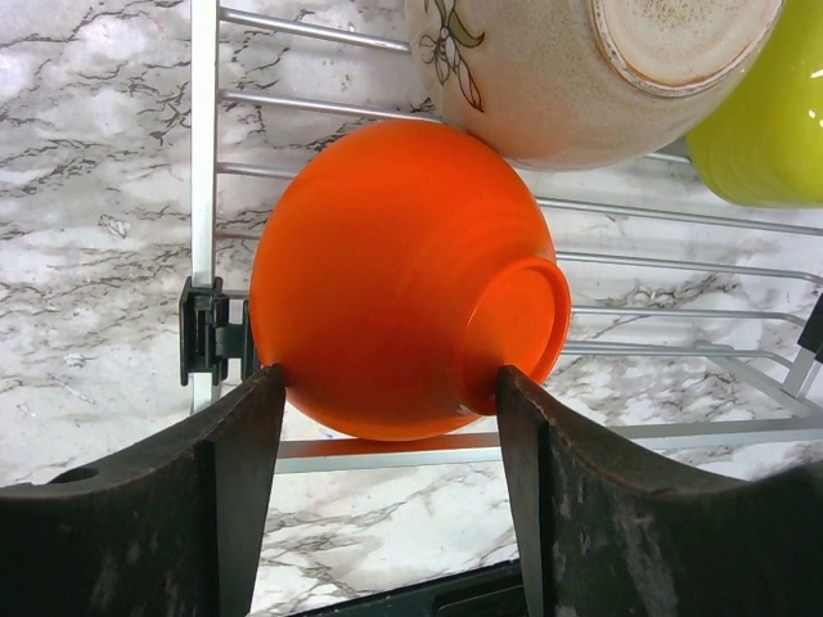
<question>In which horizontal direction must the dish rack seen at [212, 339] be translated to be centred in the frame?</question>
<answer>right</answer>
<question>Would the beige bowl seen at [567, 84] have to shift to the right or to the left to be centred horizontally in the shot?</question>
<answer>left</answer>
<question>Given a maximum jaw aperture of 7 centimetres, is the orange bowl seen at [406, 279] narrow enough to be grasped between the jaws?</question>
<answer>no</answer>
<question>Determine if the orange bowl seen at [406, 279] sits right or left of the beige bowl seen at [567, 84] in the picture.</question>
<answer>left</answer>
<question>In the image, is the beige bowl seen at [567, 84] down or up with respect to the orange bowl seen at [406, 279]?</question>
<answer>up</answer>
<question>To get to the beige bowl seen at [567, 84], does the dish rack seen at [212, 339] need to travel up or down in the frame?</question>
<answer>up</answer>
